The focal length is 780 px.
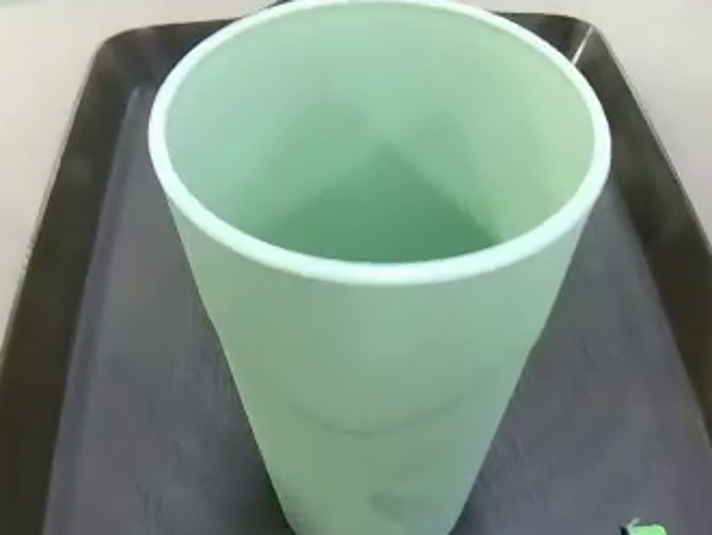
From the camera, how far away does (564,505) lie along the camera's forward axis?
0.862ft

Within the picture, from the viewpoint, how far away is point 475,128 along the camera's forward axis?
0.189 m

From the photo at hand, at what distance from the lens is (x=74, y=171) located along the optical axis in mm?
355

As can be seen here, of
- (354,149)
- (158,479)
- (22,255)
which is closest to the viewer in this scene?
(354,149)

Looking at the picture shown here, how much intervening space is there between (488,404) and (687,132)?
1.014ft

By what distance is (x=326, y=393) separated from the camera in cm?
15.3

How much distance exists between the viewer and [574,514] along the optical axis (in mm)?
260

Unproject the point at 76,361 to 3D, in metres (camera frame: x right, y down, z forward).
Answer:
(-0.114, 0.038, 0.306)

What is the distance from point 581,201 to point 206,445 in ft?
0.630

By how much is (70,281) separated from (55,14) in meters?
0.271

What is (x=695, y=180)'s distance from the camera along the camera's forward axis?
0.387m

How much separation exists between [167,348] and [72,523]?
0.270ft

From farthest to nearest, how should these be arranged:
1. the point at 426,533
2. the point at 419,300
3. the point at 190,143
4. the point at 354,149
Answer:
the point at 426,533
the point at 354,149
the point at 190,143
the point at 419,300

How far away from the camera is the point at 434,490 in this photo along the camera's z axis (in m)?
0.201

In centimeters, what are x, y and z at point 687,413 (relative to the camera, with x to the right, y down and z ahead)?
(13.1, 5.7, 28.8)

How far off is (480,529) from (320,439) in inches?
4.39

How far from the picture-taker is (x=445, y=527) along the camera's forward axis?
0.792ft

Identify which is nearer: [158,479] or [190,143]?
[190,143]

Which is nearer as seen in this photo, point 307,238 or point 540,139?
point 540,139

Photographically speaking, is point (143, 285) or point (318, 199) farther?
point (143, 285)

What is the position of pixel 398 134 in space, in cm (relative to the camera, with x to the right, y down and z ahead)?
(1.1, -3.4, 19.8)

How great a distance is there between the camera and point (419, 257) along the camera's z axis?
225 millimetres

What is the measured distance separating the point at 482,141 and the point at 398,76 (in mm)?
26
